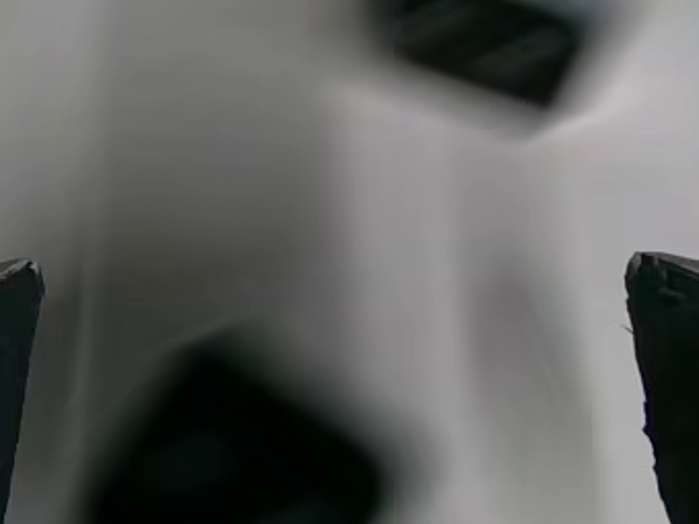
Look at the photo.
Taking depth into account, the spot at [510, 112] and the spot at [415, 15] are 24 mm apart.
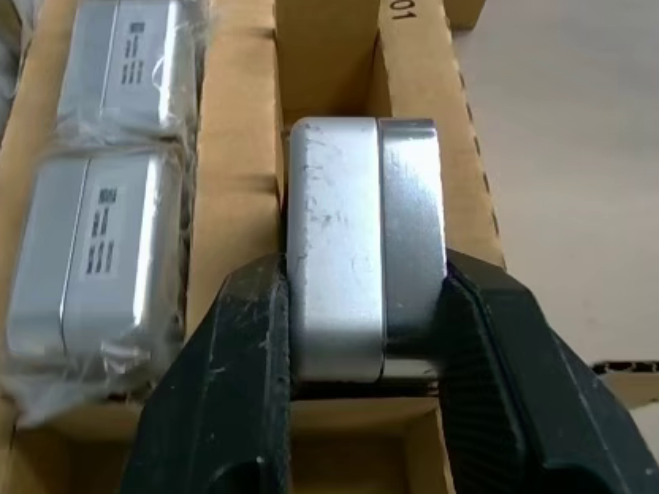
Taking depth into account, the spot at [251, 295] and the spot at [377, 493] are 60 mm apart.
